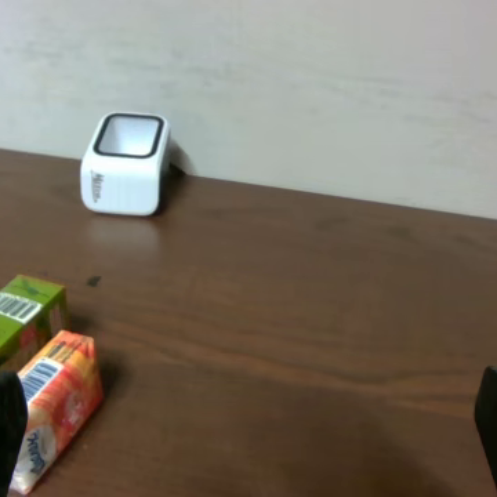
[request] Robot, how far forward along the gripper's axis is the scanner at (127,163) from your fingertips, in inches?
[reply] About 16.0 in along the axis.
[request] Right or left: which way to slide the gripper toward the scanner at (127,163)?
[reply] Confirmed: left.
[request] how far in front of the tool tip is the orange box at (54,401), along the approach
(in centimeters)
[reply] 10.6 cm from the fingertips.
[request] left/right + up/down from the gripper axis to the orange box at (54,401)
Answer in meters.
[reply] The gripper should go 0.100 m to the left and 0.099 m down.
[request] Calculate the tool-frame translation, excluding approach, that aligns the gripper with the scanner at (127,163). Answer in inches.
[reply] To center the scanner at (127,163) on the tool axis, the gripper moves 5.1 in to the left and 1.9 in down.
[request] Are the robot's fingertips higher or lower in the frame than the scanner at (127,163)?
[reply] The robot's fingertips are lower in the frame.
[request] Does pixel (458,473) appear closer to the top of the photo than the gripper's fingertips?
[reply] No.
